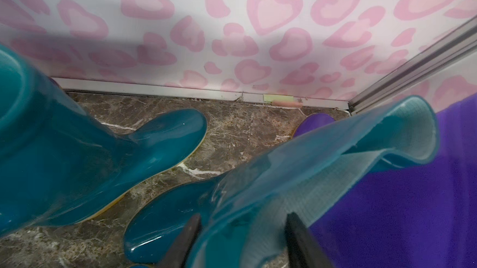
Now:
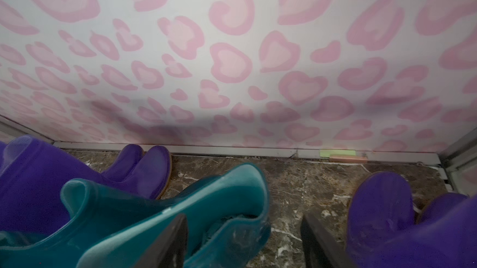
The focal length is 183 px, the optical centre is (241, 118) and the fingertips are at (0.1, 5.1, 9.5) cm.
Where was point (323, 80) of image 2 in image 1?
[298, 3]
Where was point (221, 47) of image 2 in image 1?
out of view
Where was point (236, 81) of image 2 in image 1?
out of view
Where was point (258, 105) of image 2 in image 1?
[213, 25]
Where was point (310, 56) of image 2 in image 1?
out of view
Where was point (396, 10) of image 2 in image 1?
out of view
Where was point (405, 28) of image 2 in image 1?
out of view
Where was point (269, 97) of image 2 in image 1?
[230, 15]
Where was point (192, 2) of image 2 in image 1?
out of view
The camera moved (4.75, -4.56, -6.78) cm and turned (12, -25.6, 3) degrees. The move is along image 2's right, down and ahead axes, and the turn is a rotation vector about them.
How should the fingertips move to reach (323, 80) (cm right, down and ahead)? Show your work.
In image 1: (298, 3)
Lens distortion: small
With the camera's turn undone = (298, 3) rotated by (-12, 25.6, -3) degrees = (389, 24)
Disparity in x = 389 − 323 = 66 px
Pixels from centre = 389 − 241 = 148 px
Depth = (focal length × move right − pixels from centre × move ahead) ÷ disparity = (183 × 4.75 − 148 × (-6.78)) ÷ 66 = (869.25 − (-1003.44)) ÷ 66 = 1872.69 ÷ 66 = 28.4 cm
Right of the camera ≈ 12.6 cm
Down from the camera ≈ -5.6 cm
Offset = (right, down, depth) − fingertips = (12.6, -5.6, 28.4) − (0.1, 5.1, 9.5) = (12.5, -10.7, 18.9) cm
Is that point where the fingertips would close? no
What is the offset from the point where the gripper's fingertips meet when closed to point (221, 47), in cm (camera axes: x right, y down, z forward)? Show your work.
In image 1: out of view, so can't triangulate
Depth by eye ≈ 26.2 cm
Right of the camera ≈ -2.9 cm
Down from the camera ≈ -9.5 cm
Offset = (right, down, depth) − fingertips = (-2.9, -9.5, 26.2) − (0.1, 5.1, 9.5) = (-3.0, -14.6, 16.7) cm
Is that point where the fingertips would close? no
